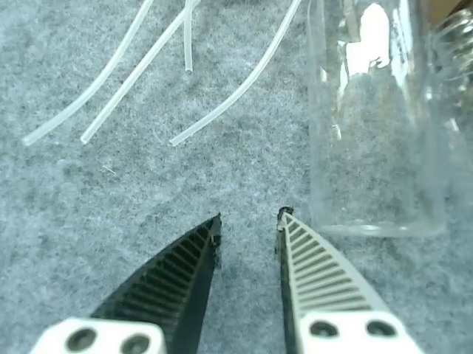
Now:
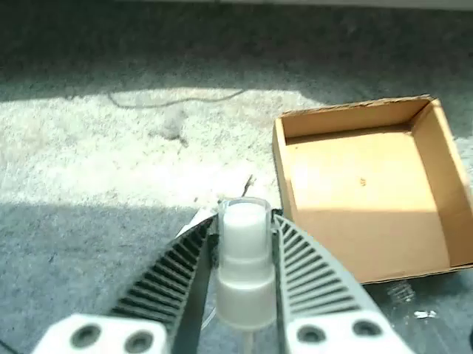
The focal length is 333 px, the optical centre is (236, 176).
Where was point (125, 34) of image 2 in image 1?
out of view
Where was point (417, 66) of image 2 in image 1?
out of view
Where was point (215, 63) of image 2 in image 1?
out of view
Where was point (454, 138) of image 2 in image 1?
out of view
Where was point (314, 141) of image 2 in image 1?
out of view
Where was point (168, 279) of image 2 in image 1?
on the gripper
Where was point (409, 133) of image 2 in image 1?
out of view
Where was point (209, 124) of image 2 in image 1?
out of view
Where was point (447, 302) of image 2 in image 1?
out of view
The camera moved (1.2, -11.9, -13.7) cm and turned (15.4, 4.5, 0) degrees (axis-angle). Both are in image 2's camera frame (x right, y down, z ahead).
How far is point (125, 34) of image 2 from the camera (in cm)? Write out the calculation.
Match in image 1: out of view, so can't triangulate
Depth by eye ~ 38.9 cm
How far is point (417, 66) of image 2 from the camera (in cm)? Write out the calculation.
Match in image 1: out of view, so can't triangulate
Depth by eye ~ 37.3 cm
